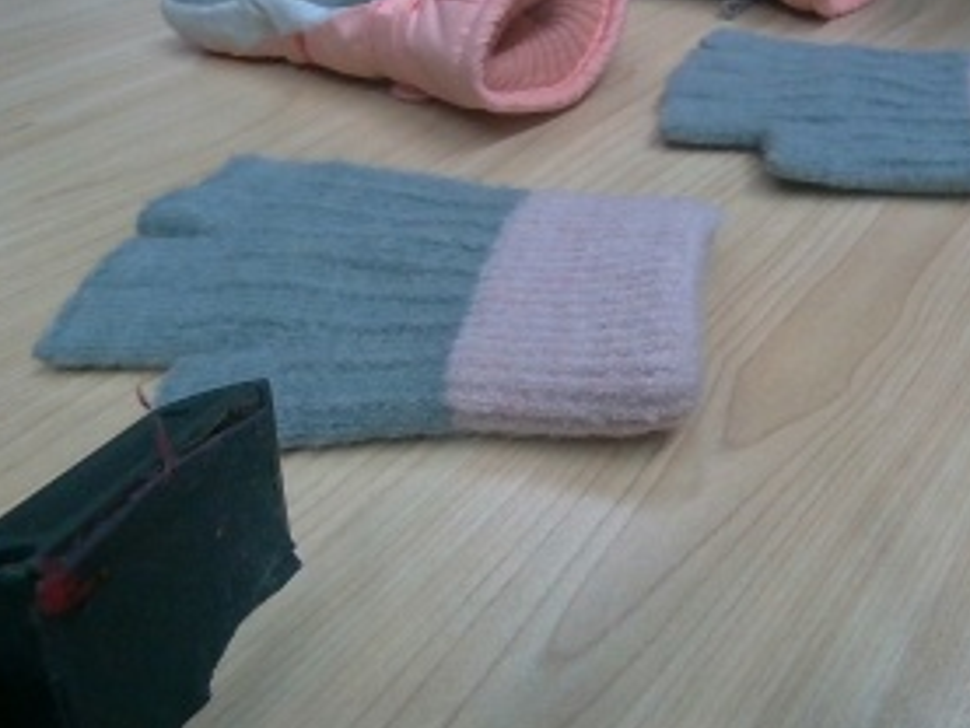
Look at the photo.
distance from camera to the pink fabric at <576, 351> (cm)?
16.2 cm
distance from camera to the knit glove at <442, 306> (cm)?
17.9 cm
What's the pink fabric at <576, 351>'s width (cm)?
5.3 cm
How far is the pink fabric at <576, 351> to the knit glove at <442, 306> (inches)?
1.5 in
